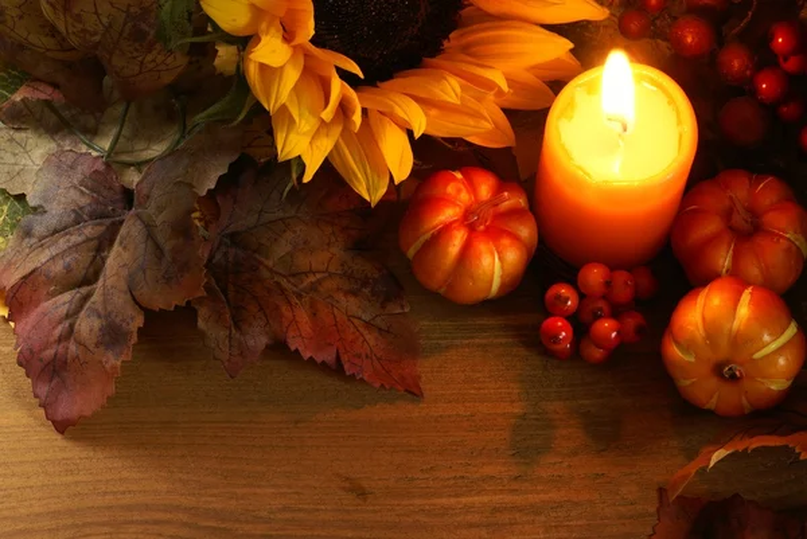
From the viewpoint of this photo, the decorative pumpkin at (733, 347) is 25 inches away.
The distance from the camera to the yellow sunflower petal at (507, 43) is 27 inches.
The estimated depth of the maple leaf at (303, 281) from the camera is 26 inches.
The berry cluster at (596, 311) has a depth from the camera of 26 inches.
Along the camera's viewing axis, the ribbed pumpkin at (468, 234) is 26 inches out.
